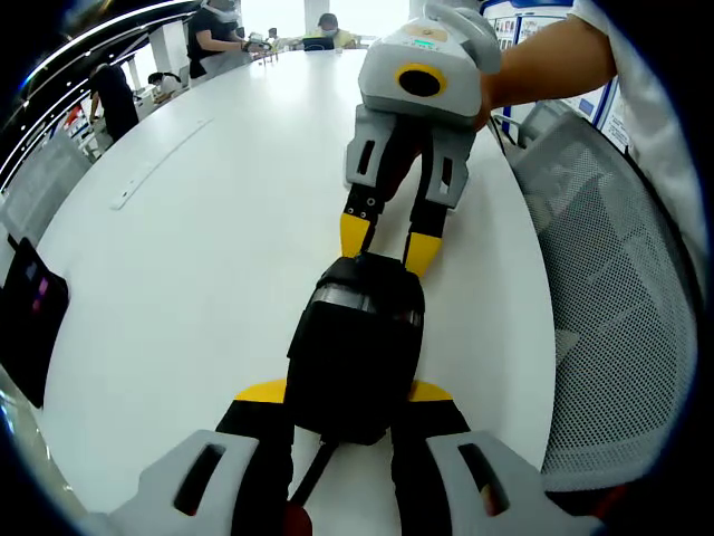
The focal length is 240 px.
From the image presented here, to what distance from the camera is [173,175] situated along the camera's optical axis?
261 millimetres

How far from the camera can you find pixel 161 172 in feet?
0.891

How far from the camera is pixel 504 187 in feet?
0.840

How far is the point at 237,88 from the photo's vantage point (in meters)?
0.513

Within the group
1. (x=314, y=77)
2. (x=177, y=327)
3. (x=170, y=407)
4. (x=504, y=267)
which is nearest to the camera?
(x=170, y=407)

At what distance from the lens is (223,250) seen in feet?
0.626

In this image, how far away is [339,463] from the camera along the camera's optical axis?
110 mm

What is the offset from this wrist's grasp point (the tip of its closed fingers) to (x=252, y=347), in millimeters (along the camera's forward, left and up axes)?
(34, 72, 5)

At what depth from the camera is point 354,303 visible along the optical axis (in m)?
0.071

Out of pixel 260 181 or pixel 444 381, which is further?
pixel 260 181

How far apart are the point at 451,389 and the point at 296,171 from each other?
0.262 metres

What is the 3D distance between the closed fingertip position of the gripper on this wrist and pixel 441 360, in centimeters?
6.8

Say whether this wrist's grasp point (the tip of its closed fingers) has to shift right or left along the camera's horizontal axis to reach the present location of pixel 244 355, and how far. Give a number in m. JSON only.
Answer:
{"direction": "left", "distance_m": 0.077}

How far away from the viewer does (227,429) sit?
0.061 meters

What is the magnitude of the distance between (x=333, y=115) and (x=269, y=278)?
32.0 centimetres

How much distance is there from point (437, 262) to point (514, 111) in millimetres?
3384

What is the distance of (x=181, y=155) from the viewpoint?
293mm

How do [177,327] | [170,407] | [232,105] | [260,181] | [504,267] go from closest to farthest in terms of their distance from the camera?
[170,407], [177,327], [504,267], [260,181], [232,105]

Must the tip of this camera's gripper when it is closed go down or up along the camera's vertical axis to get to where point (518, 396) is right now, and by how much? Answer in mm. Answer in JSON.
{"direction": "down", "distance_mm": 39}

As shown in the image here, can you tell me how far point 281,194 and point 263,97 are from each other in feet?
1.346

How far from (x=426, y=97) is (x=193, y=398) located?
252 mm

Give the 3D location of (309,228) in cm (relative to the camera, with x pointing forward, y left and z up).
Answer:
(20.5, 3.6, 3.8)

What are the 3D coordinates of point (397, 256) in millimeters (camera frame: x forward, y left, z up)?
(191, -39, 12)

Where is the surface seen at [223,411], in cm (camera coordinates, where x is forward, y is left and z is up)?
(12.3, 8.7, -9.6)

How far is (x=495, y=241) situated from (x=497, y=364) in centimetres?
12.3

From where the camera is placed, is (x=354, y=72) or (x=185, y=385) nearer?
(x=185, y=385)

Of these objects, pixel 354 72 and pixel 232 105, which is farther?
pixel 354 72
